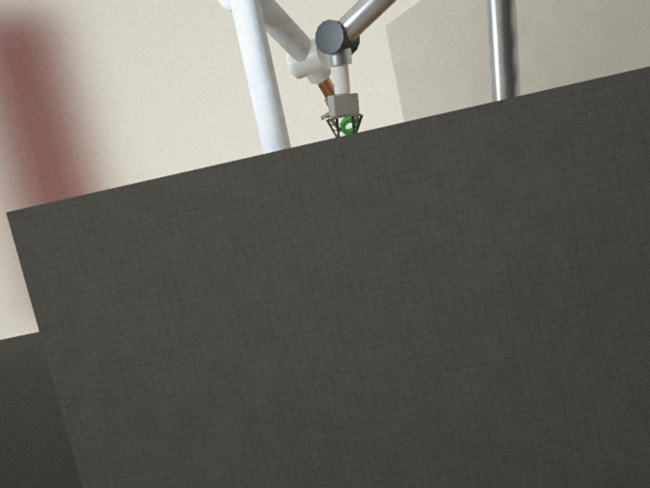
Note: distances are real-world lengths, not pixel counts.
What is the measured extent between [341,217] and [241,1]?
0.83m

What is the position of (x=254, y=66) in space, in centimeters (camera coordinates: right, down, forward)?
(-18.0, -45.3, 143.4)

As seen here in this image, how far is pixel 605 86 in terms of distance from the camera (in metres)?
0.83

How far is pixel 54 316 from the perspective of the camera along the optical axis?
2.964 ft

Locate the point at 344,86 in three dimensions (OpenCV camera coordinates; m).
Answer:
(0.055, -0.439, 1.572)

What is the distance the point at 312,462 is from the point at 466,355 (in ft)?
1.00

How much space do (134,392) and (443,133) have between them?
64.1 centimetres

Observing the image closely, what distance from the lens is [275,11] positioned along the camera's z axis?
150.0cm

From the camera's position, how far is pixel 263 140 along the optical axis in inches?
57.74

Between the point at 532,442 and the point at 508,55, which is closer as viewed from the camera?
the point at 532,442

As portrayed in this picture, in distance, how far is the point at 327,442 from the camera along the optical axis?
2.997 ft

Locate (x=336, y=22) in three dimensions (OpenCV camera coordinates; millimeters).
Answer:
(29, -588, 1499)

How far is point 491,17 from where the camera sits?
1.33 m

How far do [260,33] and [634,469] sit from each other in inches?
48.36

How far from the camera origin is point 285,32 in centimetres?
155.0

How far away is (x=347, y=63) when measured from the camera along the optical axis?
1.55 metres

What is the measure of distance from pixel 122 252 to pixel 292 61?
0.97 metres

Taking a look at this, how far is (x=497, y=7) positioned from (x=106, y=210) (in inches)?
39.36

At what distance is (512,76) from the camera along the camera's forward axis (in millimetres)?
1343
